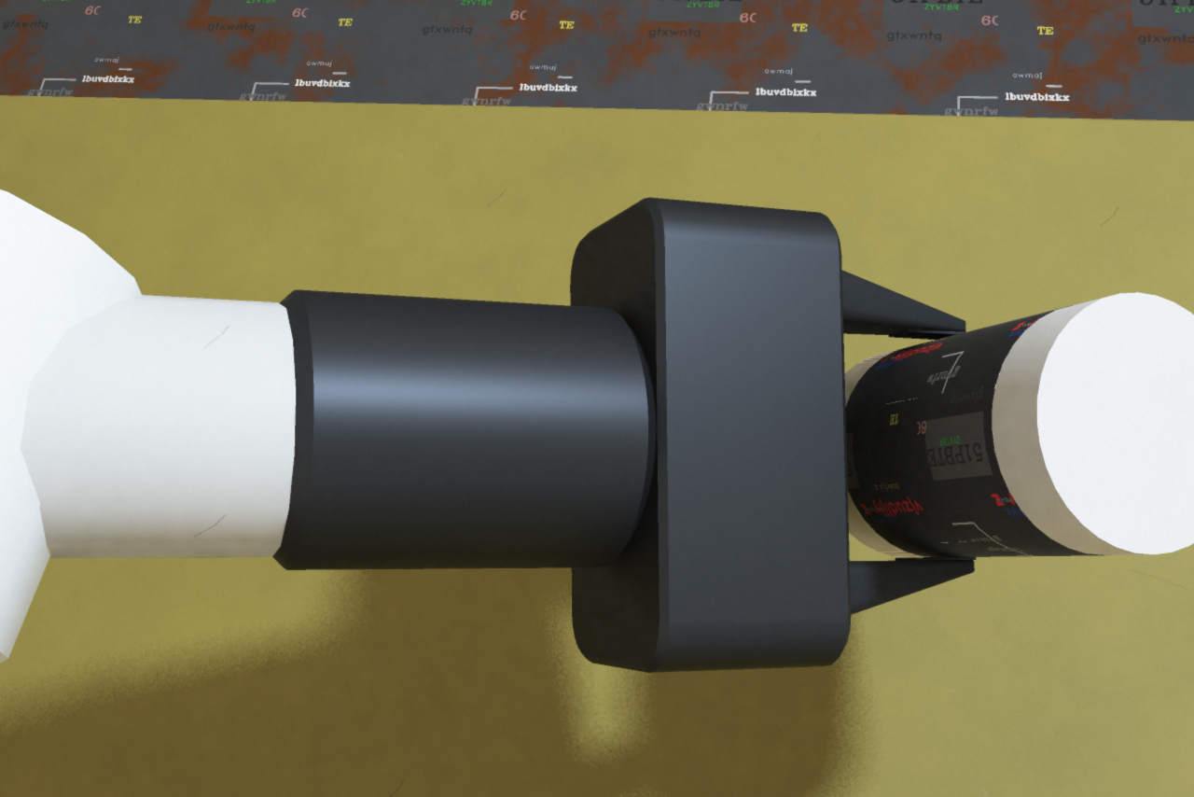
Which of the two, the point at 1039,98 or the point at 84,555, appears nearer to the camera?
the point at 84,555

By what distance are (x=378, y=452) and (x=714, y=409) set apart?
0.238 ft

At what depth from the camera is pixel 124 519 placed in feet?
0.907

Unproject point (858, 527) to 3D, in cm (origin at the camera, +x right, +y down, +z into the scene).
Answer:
(6.6, 3.3, 37.3)

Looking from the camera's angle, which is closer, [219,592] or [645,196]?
[219,592]

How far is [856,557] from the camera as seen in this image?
1.508ft

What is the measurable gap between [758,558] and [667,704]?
15.0 centimetres

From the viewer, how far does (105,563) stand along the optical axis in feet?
1.612

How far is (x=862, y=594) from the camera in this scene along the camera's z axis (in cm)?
33.8

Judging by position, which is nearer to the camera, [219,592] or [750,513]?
[750,513]

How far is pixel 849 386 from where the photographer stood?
374 mm

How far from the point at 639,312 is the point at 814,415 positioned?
0.145 ft

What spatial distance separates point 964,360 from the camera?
0.327 metres

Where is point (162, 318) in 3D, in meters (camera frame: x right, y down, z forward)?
(-0.084, -0.015, 0.283)

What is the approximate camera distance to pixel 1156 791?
0.418 m

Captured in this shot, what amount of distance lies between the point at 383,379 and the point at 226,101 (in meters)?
0.324

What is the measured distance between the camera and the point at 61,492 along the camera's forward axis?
0.269 meters

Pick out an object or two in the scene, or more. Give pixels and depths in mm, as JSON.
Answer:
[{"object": "bottle", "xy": [1029, 437], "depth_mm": 297}]
